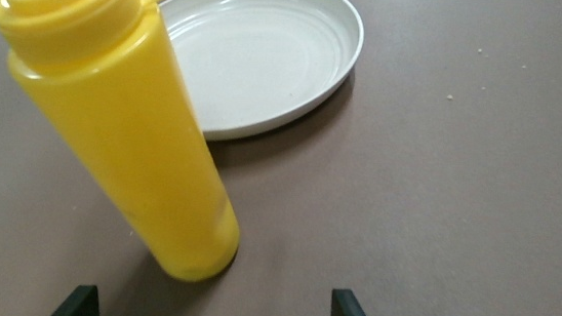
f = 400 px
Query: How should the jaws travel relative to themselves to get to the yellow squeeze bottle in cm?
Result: left: 3.0 centimeters, then up: 9.1 centimeters, then back: 4.8 centimeters
